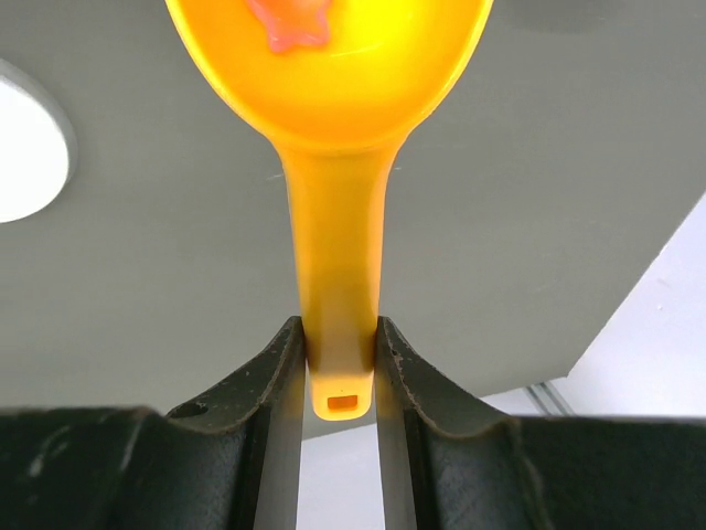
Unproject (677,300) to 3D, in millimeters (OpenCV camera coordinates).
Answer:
(376, 37, 494)

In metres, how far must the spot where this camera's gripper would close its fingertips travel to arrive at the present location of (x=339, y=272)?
0.04

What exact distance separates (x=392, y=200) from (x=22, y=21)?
22.6 centimetres

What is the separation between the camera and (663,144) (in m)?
0.38

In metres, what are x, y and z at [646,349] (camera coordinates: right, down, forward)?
(0.367, 0.101, 0.534)

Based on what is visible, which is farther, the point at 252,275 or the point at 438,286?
the point at 438,286

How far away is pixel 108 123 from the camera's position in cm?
22.4

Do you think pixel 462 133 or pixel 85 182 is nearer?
pixel 85 182

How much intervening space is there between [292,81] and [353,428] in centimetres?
52.4

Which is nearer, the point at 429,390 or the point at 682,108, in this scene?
the point at 429,390

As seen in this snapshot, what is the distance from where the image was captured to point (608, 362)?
586 mm

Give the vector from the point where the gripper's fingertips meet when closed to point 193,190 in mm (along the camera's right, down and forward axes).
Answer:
(-94, -68, 115)

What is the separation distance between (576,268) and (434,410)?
1.495ft

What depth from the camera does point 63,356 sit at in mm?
311

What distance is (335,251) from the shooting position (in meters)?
0.11

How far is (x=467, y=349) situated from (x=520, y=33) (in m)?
0.33

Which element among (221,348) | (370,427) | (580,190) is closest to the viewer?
(221,348)

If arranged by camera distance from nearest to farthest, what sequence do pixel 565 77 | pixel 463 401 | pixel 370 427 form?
pixel 463 401
pixel 565 77
pixel 370 427

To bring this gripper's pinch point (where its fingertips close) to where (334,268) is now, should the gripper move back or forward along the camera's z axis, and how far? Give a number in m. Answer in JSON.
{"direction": "back", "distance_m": 0.039}

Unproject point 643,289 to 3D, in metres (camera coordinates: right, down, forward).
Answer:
(0.361, 0.026, 0.531)

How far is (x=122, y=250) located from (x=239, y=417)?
0.24 metres

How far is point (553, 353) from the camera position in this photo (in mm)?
588

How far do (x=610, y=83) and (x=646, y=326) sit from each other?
345mm

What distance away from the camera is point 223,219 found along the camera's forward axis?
28.4 centimetres

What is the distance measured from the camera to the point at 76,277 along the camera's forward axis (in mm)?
275

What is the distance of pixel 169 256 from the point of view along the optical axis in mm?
288

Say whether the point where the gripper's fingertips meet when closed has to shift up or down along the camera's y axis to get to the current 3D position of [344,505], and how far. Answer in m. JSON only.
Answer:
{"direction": "down", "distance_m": 0.255}
